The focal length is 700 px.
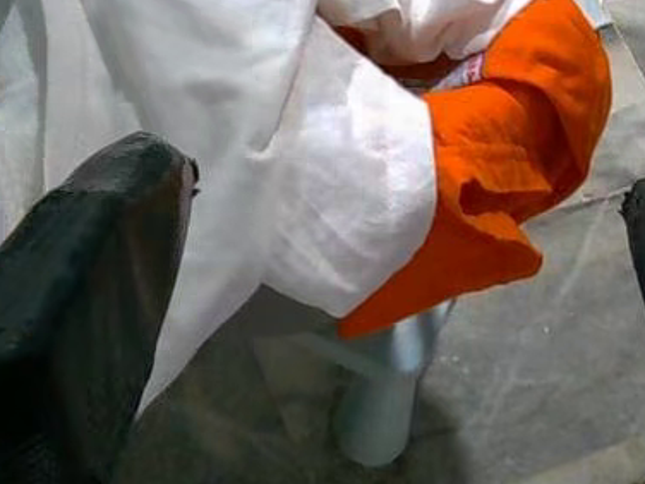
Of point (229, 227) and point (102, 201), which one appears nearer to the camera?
point (102, 201)

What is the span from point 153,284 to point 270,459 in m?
0.738

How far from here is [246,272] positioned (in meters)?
0.260

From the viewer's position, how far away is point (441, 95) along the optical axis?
11.63 inches

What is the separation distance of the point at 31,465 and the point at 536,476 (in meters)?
0.810

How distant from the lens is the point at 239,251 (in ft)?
0.845

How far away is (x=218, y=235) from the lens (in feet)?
0.837

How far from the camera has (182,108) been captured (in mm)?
252

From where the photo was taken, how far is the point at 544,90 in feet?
0.935

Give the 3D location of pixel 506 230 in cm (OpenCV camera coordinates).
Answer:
(7.8, -0.5, 29.3)

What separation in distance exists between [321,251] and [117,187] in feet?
0.607

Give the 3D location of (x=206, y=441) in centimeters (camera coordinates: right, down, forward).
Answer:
(-12.6, 21.7, 79.5)

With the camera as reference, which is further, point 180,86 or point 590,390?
point 590,390

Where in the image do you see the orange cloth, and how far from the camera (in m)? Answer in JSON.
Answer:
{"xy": [515, 143], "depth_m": 0.289}

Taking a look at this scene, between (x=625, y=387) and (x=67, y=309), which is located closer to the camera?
(x=67, y=309)

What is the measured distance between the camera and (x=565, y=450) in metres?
0.807

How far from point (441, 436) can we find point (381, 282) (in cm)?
57.6

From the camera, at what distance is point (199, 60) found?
252 millimetres
